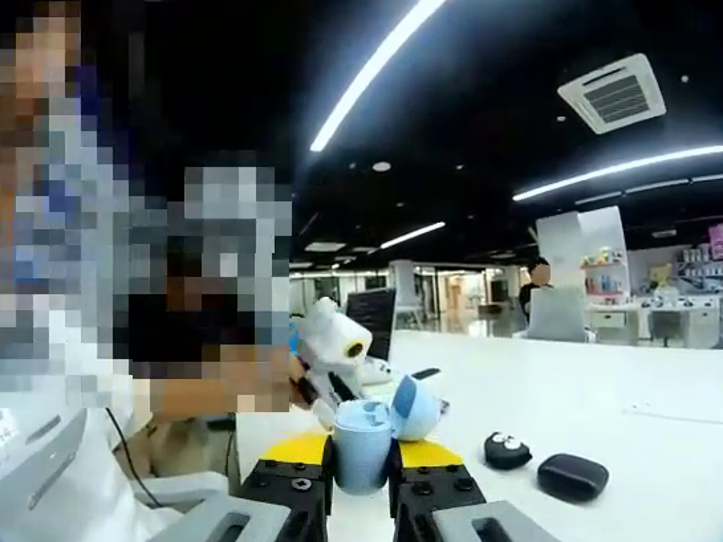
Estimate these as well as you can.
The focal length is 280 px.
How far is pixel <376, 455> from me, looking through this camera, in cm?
~8.4 centimetres

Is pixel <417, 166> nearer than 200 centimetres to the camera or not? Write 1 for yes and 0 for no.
0

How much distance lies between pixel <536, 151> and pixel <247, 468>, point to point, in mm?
~3666 millimetres

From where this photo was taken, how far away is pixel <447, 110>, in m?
~2.284 metres

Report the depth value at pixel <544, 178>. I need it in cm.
~319.7 centimetres

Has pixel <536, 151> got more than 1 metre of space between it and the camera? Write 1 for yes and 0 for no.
1

